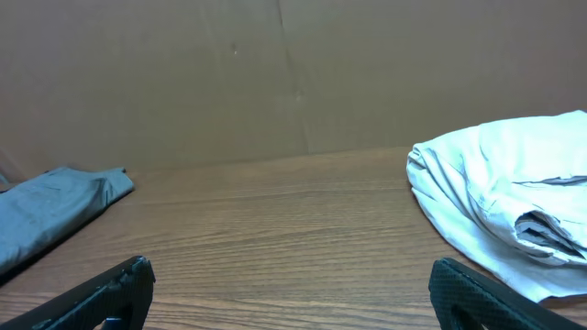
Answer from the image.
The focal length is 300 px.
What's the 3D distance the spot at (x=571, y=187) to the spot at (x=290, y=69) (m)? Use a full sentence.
distance from the spot at (x=571, y=187) to the spot at (x=290, y=69) is roughly 0.444 m
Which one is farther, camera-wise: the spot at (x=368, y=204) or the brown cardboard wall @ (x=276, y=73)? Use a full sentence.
When the spot at (x=368, y=204) and the brown cardboard wall @ (x=276, y=73) are compared by camera distance, the farther is the brown cardboard wall @ (x=276, y=73).
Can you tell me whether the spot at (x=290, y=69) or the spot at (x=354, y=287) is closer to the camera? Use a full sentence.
Of the spot at (x=290, y=69) and the spot at (x=354, y=287), the lower depth value goes to the spot at (x=354, y=287).
